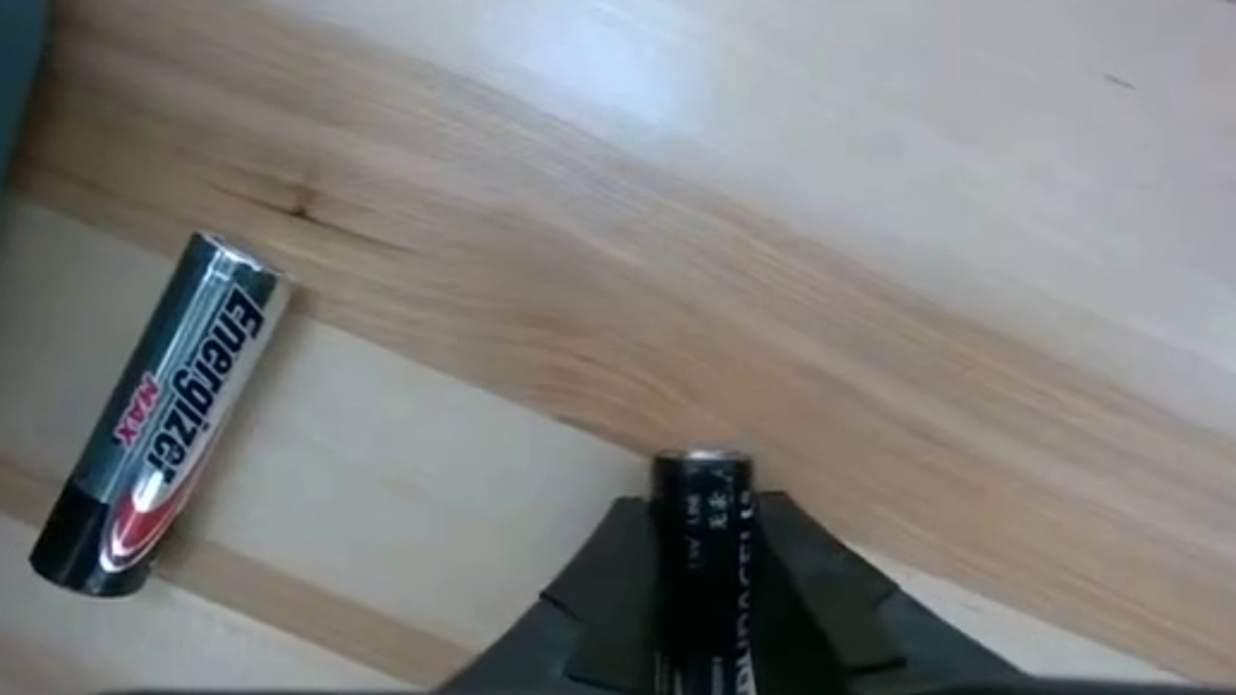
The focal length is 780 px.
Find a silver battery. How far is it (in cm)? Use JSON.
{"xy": [164, 415], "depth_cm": 9.5}
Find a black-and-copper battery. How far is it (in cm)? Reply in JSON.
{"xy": [703, 614], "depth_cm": 9.4}
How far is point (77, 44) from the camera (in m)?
0.10
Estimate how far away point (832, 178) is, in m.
0.10
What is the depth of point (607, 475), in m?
0.10
